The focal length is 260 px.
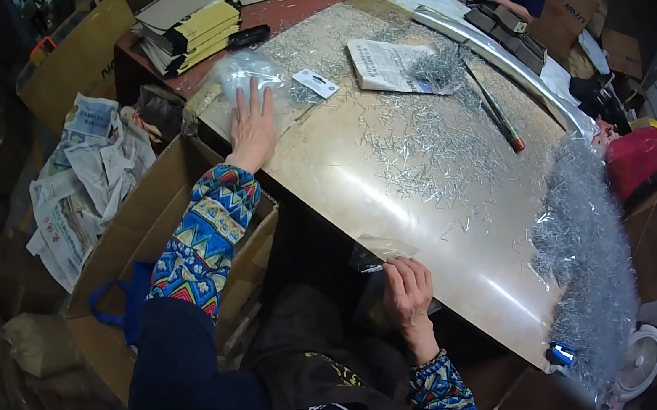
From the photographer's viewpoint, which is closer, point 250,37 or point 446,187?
point 446,187

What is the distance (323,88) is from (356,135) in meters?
0.137

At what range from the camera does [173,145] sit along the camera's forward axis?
1.666 ft

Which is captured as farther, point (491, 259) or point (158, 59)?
point (158, 59)

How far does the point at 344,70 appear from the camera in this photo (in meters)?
0.548

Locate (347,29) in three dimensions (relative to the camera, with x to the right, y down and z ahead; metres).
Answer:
(0.054, -0.491, 0.604)

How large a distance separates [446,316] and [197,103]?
2.132ft

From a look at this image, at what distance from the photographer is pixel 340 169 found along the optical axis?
0.461 metres

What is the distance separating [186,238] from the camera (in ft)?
0.984

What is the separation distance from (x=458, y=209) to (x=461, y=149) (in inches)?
5.50

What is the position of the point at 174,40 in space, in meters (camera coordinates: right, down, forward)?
(-0.406, -0.430, 0.487)

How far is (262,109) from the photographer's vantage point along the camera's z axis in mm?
432

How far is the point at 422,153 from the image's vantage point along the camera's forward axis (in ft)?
1.582

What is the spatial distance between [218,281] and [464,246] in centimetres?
40.9

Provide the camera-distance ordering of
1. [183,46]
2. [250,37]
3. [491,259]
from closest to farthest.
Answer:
[491,259] < [183,46] < [250,37]

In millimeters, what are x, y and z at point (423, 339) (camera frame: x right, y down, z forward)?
(159, 227, 373)

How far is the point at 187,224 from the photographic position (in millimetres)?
313

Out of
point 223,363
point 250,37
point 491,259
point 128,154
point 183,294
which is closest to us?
point 183,294

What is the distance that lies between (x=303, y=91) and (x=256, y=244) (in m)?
0.329

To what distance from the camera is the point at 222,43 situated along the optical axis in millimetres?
537

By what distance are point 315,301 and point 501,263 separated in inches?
16.13

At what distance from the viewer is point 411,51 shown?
581 millimetres

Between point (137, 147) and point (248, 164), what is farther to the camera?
point (137, 147)
